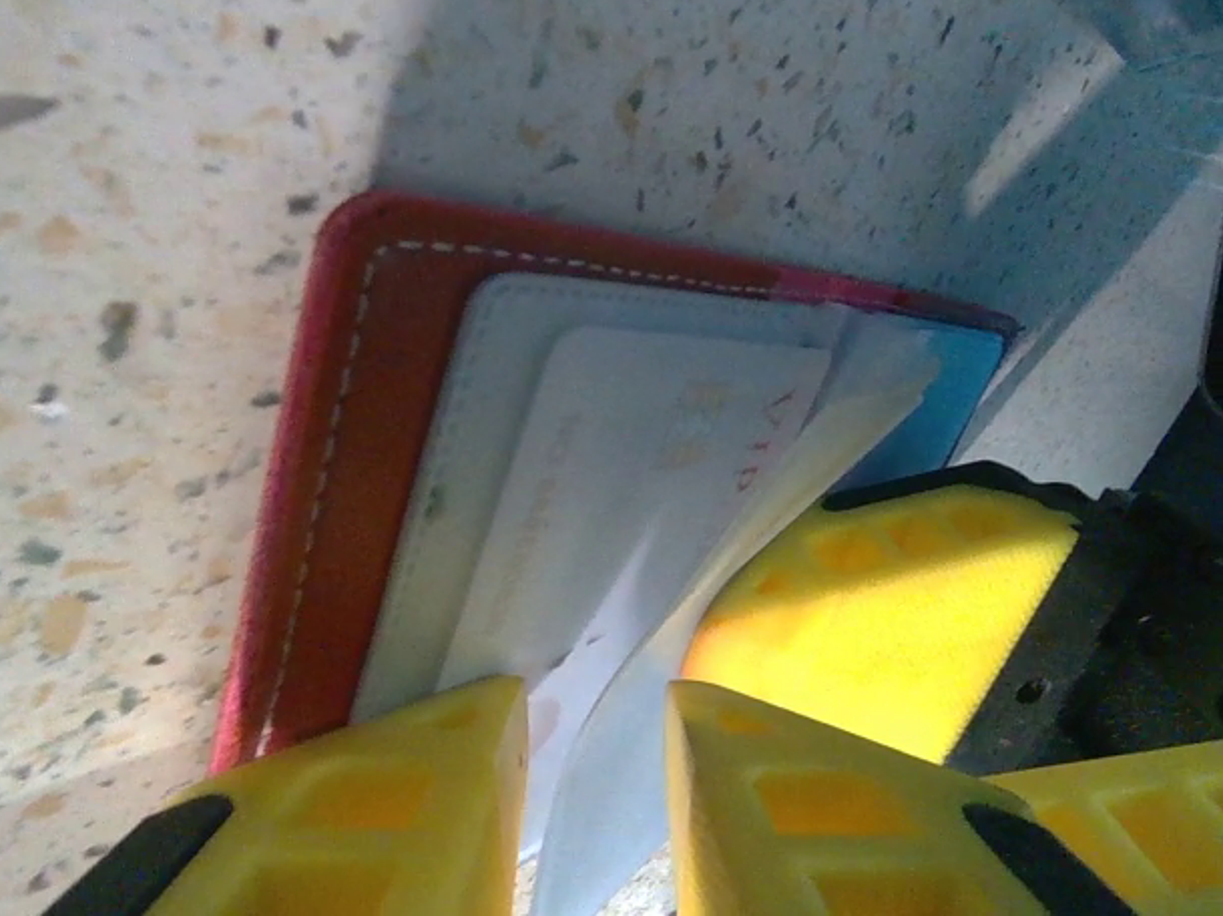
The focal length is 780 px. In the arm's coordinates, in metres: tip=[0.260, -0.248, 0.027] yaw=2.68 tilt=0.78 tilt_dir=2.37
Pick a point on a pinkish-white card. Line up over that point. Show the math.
Pinkish-white card: pixel (645, 475)
Where the gripper would land: (546, 672)
Gap right in the picture ≈ 0.018 m
Gap up in the picture ≈ 0.022 m
Picture right, in the arm's axes = (cos(yaw), sin(yaw)) = (cos(2.68), sin(2.68)) = (-0.895, 0.445)
Picture up, in the arm's axes = (-sin(yaw), cos(yaw)) = (-0.445, -0.895)
Move = gap right × picture right + gap up × picture up = 0.018 × (-0.895, 0.445) + 0.022 × (-0.445, -0.895) = (-0.026, -0.012) m
Goal = tip + move = (0.260, -0.248) + (-0.026, -0.012) = (0.234, -0.260) m
Distance to move = √((-0.026)² + (-0.012)²) = 0.029 m
Lined up before moving (within 0.02 m)? 0.029 ≥ 0.02, so no
